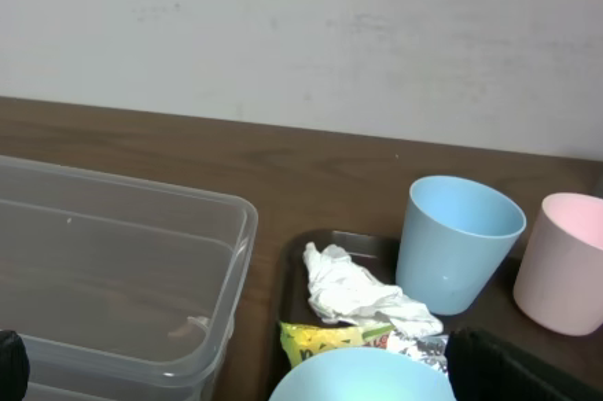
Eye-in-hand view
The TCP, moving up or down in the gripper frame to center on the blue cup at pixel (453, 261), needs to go 95 mm down.
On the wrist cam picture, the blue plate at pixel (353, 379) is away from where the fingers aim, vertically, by 121 mm down.
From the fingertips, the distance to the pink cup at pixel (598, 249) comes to 282 mm.
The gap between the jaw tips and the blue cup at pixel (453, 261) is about 242 mm.
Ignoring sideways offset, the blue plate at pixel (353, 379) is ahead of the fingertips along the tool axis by 99 mm.
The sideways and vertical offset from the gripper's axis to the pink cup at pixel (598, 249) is 220 mm to the right and 77 mm down.
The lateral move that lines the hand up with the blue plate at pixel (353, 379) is 62 mm to the right.
